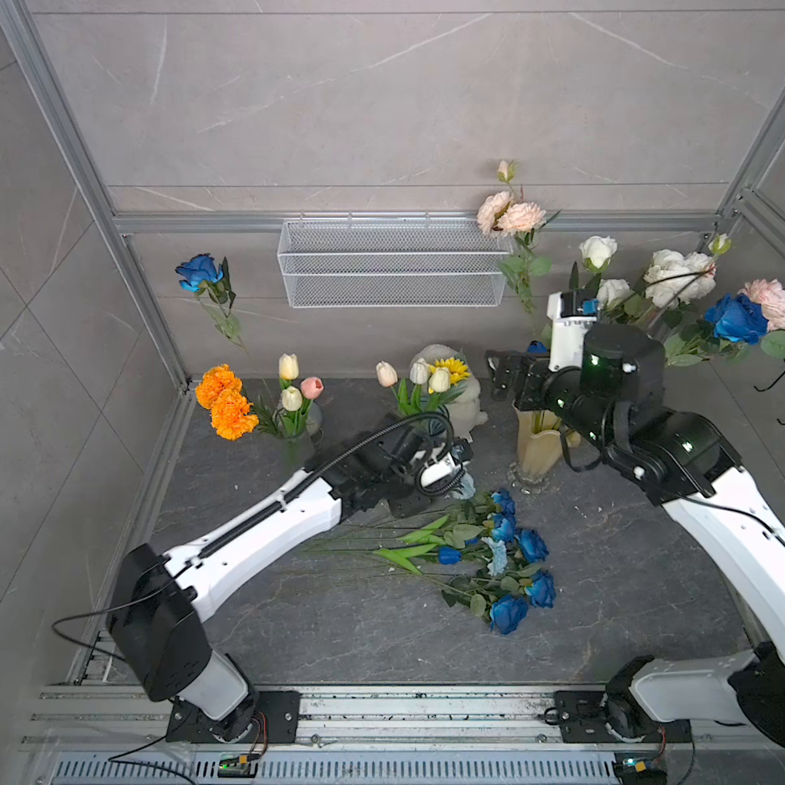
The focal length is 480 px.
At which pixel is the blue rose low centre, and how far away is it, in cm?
(541, 591), 83.6 cm
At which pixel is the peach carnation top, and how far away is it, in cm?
(497, 212), 82.2 cm
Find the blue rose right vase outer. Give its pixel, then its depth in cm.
(734, 317), 61.0 cm
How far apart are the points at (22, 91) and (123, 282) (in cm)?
35.2
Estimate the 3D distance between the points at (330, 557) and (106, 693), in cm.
42.1
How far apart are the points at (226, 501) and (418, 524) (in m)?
0.409
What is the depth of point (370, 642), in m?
0.826
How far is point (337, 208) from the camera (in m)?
0.930
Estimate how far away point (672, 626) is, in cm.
84.8
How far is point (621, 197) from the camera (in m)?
0.921
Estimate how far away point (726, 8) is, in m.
0.700
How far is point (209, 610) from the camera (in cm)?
44.9
